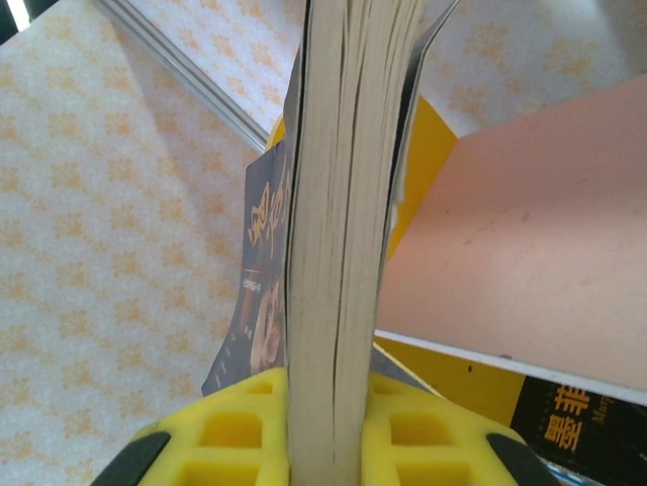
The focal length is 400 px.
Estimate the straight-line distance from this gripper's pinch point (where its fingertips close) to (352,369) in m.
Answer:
0.03

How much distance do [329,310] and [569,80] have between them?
51.7cm

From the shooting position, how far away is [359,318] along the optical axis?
63 mm

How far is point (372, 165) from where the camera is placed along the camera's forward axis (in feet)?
0.20

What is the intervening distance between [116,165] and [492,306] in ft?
2.60

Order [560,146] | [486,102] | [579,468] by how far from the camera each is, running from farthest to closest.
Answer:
1. [486,102]
2. [579,468]
3. [560,146]

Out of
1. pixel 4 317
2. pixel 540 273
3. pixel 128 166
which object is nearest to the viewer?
pixel 540 273

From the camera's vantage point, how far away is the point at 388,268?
12.48 inches

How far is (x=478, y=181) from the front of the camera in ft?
0.98

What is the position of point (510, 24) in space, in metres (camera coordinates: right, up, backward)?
(0.204, 0.240, -0.437)

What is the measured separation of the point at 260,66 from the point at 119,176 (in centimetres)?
35.7

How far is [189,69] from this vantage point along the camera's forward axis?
84.4 centimetres

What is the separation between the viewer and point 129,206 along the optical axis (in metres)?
0.80

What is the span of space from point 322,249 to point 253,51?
747 mm

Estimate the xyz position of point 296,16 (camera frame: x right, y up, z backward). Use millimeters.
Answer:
(-47, 337, -593)

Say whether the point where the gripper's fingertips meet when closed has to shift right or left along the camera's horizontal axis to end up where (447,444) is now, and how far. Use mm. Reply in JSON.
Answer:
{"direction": "right", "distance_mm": 19}

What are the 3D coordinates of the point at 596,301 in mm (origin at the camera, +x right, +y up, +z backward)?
(120, -27, -175)

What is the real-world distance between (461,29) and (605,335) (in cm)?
42.7

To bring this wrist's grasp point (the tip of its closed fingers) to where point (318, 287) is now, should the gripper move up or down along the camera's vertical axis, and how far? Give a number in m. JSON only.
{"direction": "up", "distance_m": 0.028}

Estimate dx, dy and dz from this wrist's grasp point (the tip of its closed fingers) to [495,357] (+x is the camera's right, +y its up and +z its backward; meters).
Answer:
(0.083, -0.023, -0.101)

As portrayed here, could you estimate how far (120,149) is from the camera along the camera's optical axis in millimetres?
795

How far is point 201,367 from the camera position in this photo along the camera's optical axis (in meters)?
0.86

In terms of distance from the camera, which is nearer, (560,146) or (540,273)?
(540,273)

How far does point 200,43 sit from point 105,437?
2.601ft

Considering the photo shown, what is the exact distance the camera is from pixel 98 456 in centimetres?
75.3

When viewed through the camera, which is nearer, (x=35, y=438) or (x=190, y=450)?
(x=190, y=450)

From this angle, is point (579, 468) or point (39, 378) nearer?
point (579, 468)
